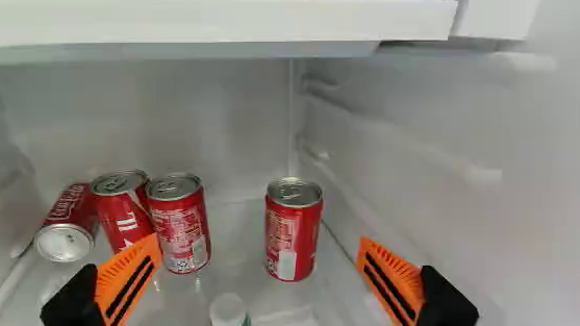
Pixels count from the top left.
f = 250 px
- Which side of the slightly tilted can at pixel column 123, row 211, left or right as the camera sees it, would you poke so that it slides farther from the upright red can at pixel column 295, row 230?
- Right
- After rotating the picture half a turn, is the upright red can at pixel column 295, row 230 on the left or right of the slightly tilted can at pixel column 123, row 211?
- Left
